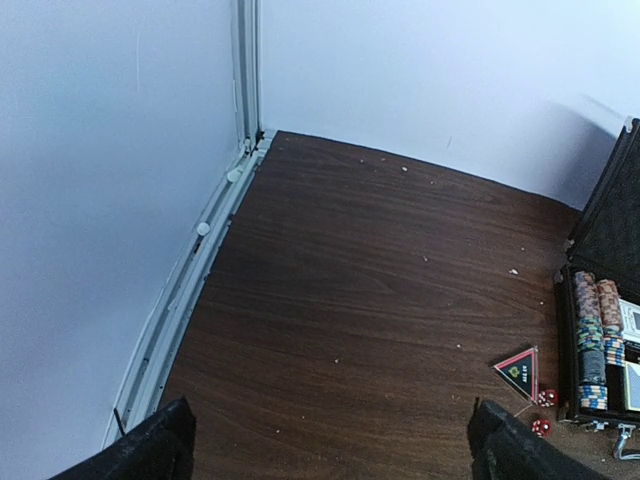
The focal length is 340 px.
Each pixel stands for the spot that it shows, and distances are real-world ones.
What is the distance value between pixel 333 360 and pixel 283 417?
0.07 m

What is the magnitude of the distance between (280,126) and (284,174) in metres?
0.12

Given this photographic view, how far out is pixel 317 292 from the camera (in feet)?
1.14

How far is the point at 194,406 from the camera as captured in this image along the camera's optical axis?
0.872 ft

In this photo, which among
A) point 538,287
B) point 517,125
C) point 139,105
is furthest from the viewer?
point 517,125

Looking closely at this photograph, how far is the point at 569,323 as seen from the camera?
32.3 cm

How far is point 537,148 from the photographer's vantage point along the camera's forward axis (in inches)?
17.28

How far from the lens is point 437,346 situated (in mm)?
325

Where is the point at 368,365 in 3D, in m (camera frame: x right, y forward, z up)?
(0.038, 0.308, -0.111)

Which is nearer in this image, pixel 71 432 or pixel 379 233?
pixel 71 432

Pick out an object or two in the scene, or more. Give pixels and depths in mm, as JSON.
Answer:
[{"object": "triangle", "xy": [520, 371], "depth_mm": 309}]

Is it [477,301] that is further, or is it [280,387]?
[477,301]

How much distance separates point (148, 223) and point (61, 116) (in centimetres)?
16.6

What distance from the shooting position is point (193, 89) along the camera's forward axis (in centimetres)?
33.9

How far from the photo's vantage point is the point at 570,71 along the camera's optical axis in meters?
0.34

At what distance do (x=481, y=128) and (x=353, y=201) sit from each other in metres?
0.23

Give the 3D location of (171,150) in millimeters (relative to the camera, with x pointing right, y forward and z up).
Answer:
(-173, 332, 109)

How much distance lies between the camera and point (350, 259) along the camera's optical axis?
37.7 centimetres
